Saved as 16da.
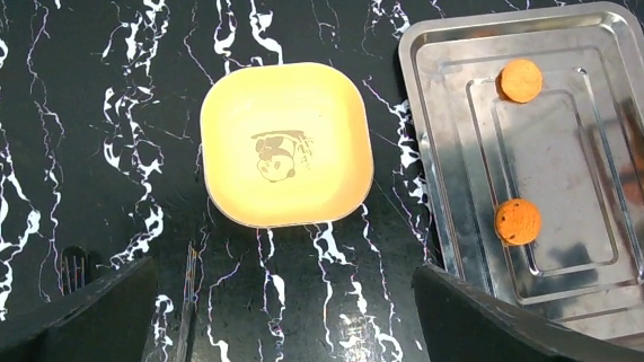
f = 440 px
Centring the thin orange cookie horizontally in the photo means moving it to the left.
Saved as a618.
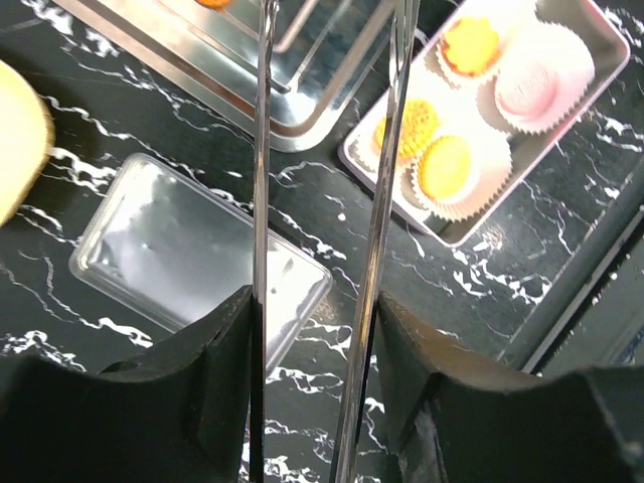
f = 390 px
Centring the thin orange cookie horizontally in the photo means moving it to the left.
